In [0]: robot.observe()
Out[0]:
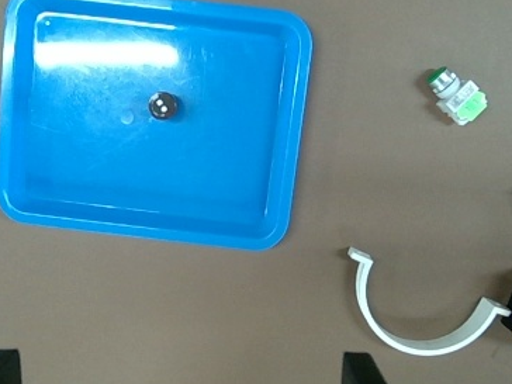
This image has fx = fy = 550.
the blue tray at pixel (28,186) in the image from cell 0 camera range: 62.1 cm.
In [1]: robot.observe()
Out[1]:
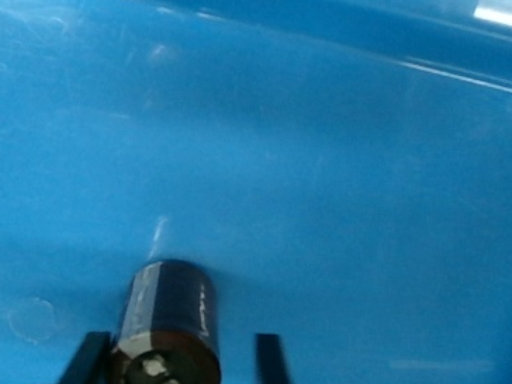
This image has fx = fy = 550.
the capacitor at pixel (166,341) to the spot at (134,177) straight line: 5.3 cm.
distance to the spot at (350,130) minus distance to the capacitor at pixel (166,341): 3.1 cm.
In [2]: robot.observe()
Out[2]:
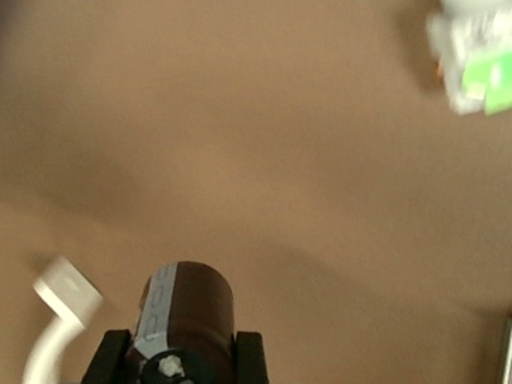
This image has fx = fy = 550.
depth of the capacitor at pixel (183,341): 14.1 cm.
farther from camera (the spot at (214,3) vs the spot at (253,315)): The spot at (253,315).
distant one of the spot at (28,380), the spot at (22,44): The spot at (28,380).
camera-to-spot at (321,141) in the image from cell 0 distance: 63.2 cm.
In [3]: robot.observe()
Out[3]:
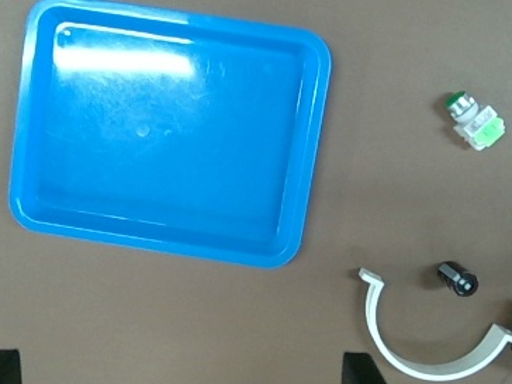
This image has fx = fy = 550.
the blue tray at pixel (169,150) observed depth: 62.2 cm.
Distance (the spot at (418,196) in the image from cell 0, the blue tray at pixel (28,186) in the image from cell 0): 45.5 cm.
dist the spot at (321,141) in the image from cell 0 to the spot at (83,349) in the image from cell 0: 38.2 cm.
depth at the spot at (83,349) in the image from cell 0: 65.9 cm.
